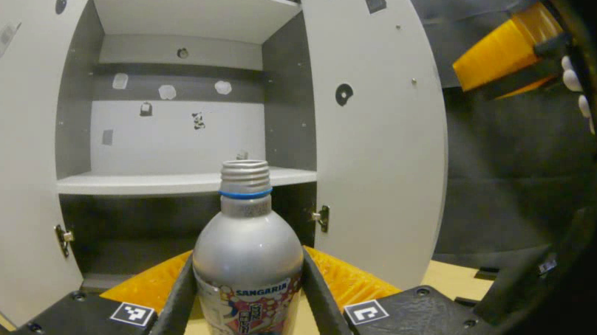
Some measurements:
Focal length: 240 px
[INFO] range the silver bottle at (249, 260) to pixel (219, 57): 26 inches
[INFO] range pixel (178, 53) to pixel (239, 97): 9 inches
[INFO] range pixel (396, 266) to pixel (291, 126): 16 inches
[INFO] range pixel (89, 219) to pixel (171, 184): 11 inches
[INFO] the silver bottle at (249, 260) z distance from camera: 4 inches
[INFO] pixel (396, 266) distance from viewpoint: 12 inches
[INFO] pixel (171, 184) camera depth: 13 inches
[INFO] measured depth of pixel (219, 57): 23 inches
